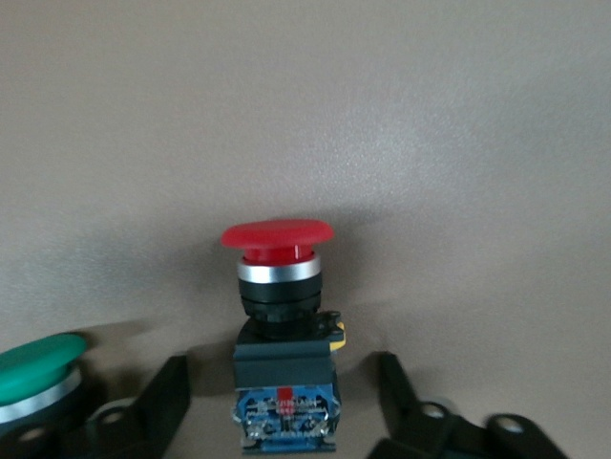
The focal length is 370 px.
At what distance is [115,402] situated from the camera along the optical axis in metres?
0.156

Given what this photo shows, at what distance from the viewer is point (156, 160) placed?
153mm

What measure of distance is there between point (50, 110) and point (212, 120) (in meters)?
0.068

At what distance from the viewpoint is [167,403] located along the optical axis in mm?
128

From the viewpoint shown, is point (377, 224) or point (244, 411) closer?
point (244, 411)

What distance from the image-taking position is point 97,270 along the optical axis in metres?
0.156

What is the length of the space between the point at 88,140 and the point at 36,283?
65 mm

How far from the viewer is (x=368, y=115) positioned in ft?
0.491

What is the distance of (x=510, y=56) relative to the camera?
5.79 inches

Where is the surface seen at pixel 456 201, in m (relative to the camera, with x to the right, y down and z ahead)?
(0.061, -0.012, 0.151)

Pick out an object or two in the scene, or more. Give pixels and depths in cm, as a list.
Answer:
- red button (279,316): 13.1 cm

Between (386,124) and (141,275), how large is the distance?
0.120 metres

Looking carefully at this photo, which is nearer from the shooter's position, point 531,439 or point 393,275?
point 531,439

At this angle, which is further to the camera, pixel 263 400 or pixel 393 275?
pixel 393 275

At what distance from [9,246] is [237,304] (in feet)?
0.330

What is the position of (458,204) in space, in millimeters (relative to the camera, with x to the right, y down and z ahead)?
(62, -11, 151)

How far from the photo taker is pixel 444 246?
0.499 feet

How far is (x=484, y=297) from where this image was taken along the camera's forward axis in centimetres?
15.3
